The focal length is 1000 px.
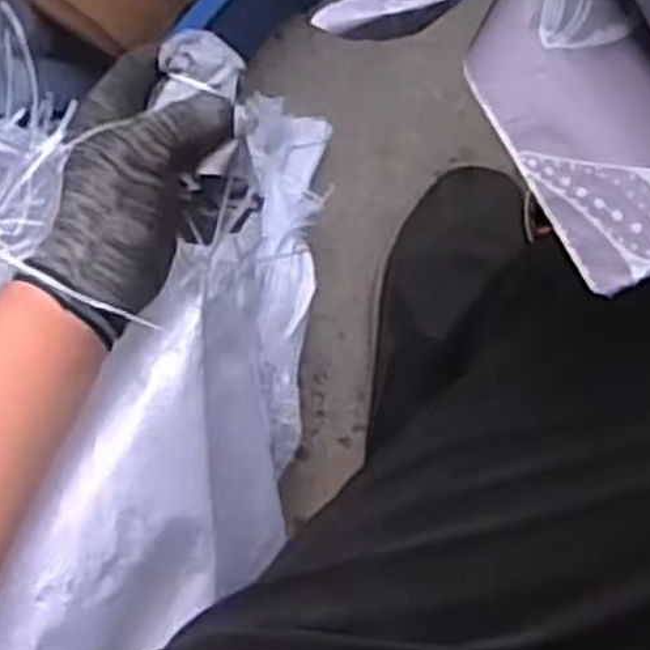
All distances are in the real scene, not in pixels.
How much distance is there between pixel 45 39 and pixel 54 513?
1.133 feet

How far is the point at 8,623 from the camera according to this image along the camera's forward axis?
0.51 meters

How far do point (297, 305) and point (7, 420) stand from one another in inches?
10.94

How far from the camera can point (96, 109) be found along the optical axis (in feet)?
1.76

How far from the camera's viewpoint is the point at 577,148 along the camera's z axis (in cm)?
30.0

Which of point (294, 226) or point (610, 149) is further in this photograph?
point (294, 226)

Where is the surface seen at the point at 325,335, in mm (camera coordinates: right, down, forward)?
(1, 7, 826)

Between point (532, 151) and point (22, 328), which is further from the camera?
point (22, 328)

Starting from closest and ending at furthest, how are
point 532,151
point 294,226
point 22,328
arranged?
point 532,151 < point 22,328 < point 294,226

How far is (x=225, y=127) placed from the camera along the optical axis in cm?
52.9

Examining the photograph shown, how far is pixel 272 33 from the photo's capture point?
0.82m

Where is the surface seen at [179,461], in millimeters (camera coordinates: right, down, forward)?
(-77, 71, 559)

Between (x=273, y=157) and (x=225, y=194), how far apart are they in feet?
0.74

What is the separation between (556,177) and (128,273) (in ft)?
0.92

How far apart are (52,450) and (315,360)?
1.091 ft

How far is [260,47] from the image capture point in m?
0.82

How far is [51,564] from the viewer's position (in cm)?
51.9

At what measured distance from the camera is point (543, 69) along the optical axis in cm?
30.3

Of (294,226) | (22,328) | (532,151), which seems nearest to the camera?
(532,151)

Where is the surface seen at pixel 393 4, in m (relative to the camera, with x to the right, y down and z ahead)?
(0.022, -0.103, 0.311)

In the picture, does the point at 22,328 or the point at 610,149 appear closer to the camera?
the point at 610,149

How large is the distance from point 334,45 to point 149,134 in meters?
0.34

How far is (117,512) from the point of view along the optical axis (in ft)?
1.76
